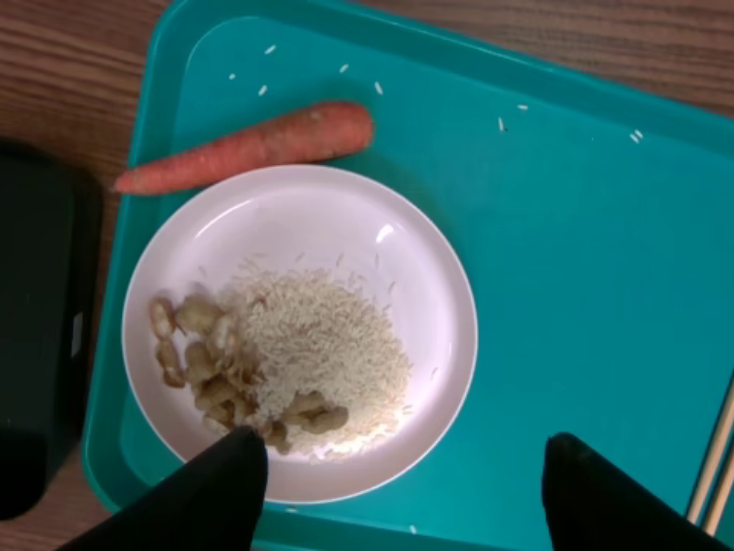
(1) What's the camera's distance to point (390, 86)?
1) 2.465 metres
2) 0.265 metres
3) 0.558 metres
4) 1.172 metres
Solution: 2)
(2) From the camera, how far is point (23, 66)?
1) 0.262 metres
2) 0.154 metres
Solution: 1)
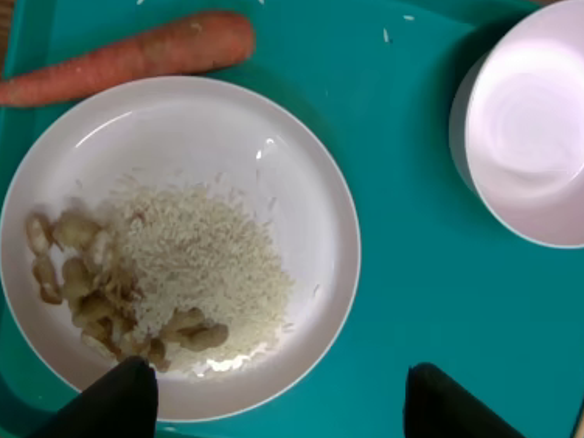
(3) What's the camera's distance to point (212, 196)?
1) 0.398 metres
2) 0.268 metres
3) 0.122 metres
4) 0.181 metres
Solution: 2)
(4) From the camera, how far is point (224, 28)?
1) 0.077 metres
2) 0.234 metres
3) 0.134 metres
4) 0.408 metres
Solution: 2)
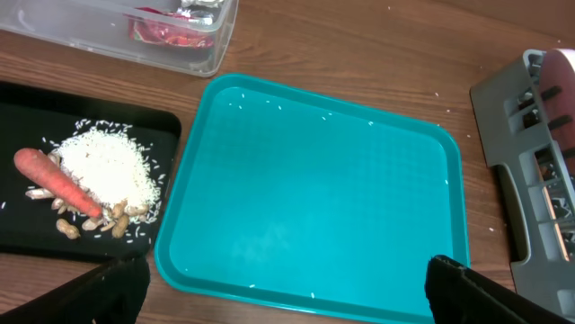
(5) What's the camera's distance to point (552, 94)?
1) 0.196 metres
2) 0.830 metres
3) 0.404 metres
4) 0.096 metres
Solution: 3)
(6) From the camera, how far is point (278, 51)?
1) 1.057 metres
2) 0.485 metres
3) 2.304 metres
Solution: 2)
